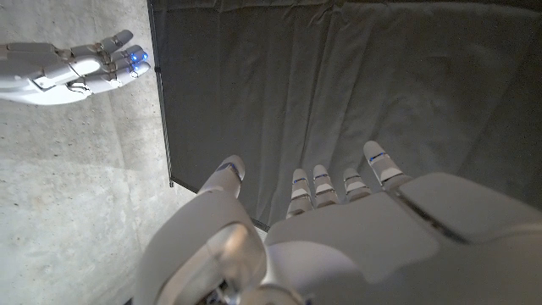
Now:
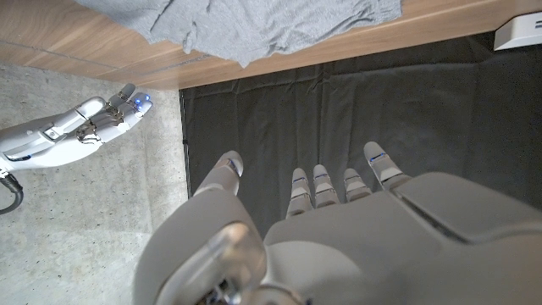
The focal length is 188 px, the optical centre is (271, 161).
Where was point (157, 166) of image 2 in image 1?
[125, 95]
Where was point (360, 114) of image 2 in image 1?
[370, 65]
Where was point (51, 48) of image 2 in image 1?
out of view
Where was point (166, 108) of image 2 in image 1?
[131, 20]
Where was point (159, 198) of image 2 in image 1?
[130, 132]
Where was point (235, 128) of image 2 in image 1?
[216, 60]
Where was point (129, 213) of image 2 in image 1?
[94, 145]
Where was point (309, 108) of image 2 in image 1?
[309, 46]
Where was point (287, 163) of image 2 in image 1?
[274, 112]
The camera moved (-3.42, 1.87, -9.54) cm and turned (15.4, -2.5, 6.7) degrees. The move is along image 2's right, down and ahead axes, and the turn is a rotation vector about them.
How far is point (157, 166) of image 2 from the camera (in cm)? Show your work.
In image 1: (125, 95)
Lens distortion: small
Without the rotation = (125, 95) rotated by (-15.4, 2.5, -6.7) degrees = (140, 165)
Parallax in x = 140 - 157 = -17 px
Pixels from centre = 140 - 271 = -131 px
Depth = (focal length * move right - pixels from centre * move ahead) / parallax = (188 * (-3.42) - (-131) * (-9.54)) / (-17) = (-642.96 - 1249.74) / (-17) = -1892.7 / (-17) = 111.3 cm
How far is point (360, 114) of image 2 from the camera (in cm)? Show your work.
In image 1: (370, 65)
Lens distortion: small, but non-square pixels can throw off triangulation
Estimated depth: about 62.9 cm
